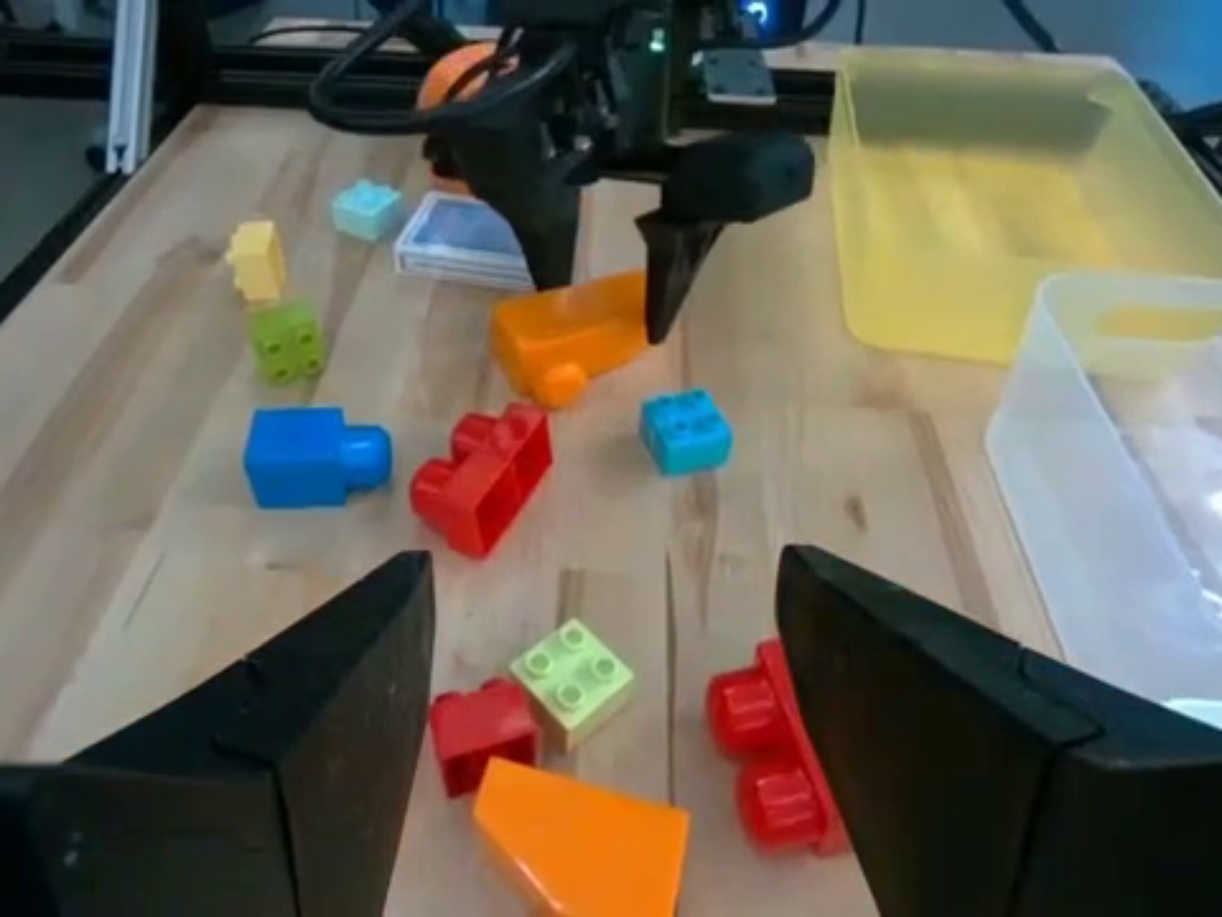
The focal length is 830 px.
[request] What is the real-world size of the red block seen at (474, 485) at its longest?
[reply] 6.6 cm
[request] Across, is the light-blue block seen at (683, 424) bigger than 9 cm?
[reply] nope
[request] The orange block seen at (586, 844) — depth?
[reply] 23.7 cm
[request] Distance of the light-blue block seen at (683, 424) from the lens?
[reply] 37.2 cm
